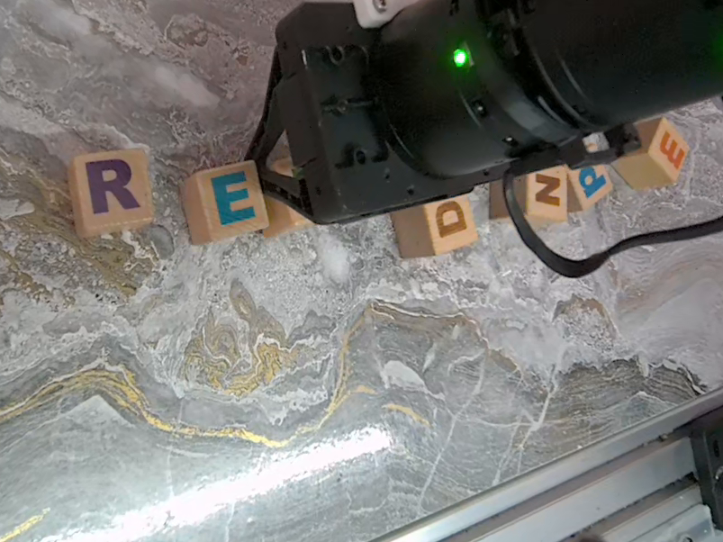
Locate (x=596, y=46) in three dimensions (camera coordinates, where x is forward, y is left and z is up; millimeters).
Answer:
(147, -53, 49)

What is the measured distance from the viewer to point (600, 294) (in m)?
0.422

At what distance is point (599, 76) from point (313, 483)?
22.6cm

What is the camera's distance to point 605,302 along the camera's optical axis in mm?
424

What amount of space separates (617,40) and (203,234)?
6.97 inches

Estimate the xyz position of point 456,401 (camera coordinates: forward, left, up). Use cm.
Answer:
(35.7, -4.9, -6.7)

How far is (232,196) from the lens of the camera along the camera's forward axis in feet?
0.858

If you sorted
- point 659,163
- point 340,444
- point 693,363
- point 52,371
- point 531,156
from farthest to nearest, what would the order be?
point 693,363
point 659,163
point 340,444
point 52,371
point 531,156

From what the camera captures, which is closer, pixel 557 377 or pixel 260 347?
pixel 260 347

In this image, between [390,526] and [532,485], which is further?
[532,485]

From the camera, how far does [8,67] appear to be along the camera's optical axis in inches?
9.39

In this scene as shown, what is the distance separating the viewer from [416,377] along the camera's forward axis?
0.343 metres

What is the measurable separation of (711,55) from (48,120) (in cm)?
23.8

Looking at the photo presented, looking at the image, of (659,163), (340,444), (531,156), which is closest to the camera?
(531,156)

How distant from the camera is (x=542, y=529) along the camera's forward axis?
38.5cm

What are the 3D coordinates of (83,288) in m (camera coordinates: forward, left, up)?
(0.252, 0.123, -0.007)

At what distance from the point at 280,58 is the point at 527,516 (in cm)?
29.6

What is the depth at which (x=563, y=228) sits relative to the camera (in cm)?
40.7

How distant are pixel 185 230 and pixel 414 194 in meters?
0.123

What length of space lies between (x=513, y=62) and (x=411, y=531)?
251mm

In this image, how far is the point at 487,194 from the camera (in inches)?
14.85

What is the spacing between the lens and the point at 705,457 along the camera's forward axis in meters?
0.450

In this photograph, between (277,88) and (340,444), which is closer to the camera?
(277,88)
